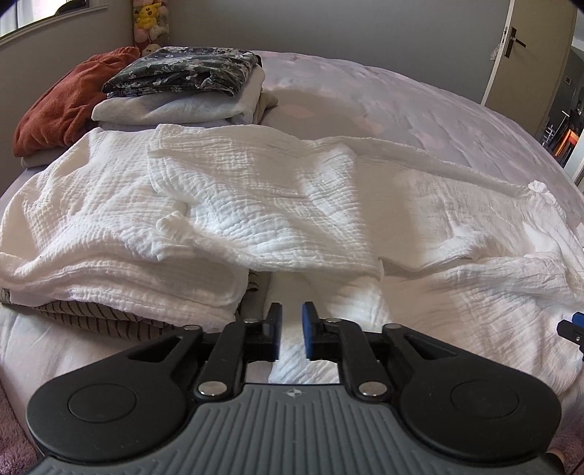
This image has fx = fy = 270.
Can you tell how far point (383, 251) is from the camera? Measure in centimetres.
About 29.4 cm
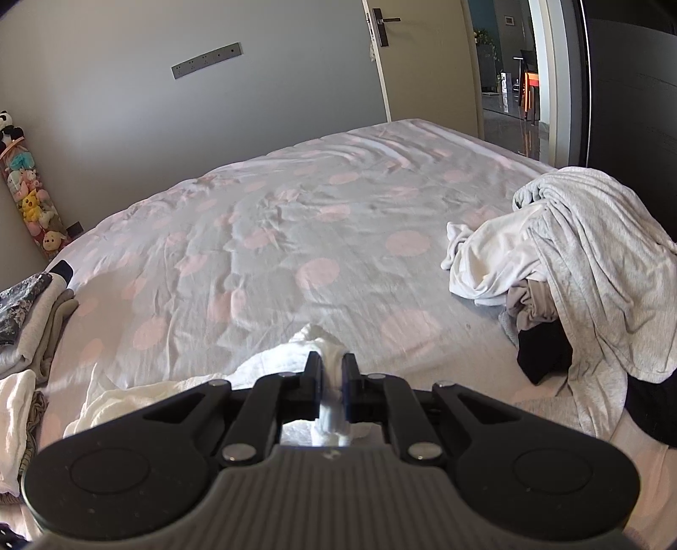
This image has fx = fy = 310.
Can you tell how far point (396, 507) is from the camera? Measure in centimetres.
About 4.2 cm
